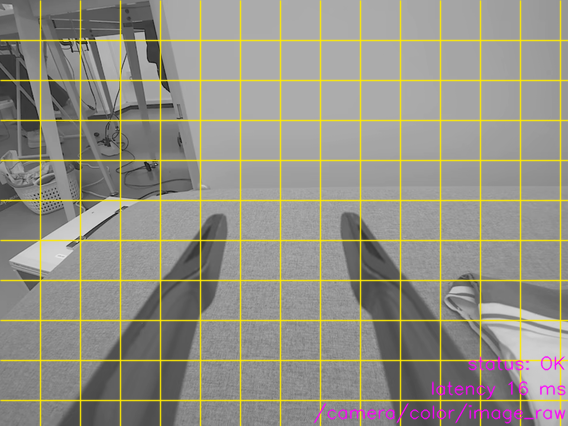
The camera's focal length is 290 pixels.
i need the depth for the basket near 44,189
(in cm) 120.7
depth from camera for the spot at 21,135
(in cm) 187.5
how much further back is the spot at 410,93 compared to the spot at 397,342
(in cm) 51.4
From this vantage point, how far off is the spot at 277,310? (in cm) 26.2
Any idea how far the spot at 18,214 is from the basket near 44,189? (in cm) 28.8
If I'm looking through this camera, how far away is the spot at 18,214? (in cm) 132.1
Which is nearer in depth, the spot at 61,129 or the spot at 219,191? spot at 219,191
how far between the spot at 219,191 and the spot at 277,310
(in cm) 28.9
